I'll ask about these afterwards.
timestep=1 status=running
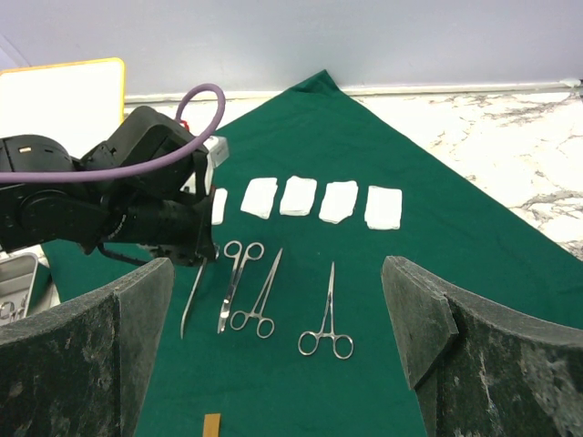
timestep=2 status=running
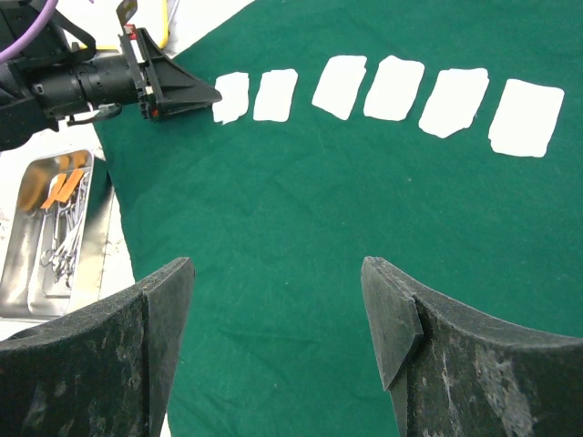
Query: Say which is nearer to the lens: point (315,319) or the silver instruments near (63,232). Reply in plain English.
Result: Of the two, point (315,319) and the silver instruments near (63,232), the one nearest the camera is point (315,319).
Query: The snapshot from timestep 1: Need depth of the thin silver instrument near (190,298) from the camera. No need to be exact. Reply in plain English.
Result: The picture puts the thin silver instrument near (190,298) at a depth of 50 cm.
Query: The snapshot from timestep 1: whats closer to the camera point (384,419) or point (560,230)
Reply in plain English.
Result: Between point (384,419) and point (560,230), the lens is nearest to point (384,419).
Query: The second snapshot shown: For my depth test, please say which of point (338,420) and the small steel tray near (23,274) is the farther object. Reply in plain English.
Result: From the camera's viewpoint, the farther of point (338,420) and the small steel tray near (23,274) is the small steel tray near (23,274).
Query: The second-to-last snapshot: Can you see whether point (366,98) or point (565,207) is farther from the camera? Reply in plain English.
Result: Of the two, point (366,98) and point (565,207), the farther is point (366,98).
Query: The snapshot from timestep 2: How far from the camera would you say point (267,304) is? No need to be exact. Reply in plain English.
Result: The camera is separated from point (267,304) by 38 cm.
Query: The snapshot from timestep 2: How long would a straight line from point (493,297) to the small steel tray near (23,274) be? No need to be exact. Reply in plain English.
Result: The distance separating point (493,297) and the small steel tray near (23,274) is roughly 63 cm.
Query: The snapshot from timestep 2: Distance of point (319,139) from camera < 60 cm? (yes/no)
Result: yes
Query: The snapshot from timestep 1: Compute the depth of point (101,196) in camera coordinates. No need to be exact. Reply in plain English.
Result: The distance between the lens and point (101,196) is 29 cm.
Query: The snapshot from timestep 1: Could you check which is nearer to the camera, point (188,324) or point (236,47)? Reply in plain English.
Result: Depth-wise, of point (188,324) and point (236,47), the nearer is point (188,324).
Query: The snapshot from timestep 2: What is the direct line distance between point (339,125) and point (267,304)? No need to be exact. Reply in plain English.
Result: Point (267,304) lies at a distance from point (339,125) of about 21 cm.
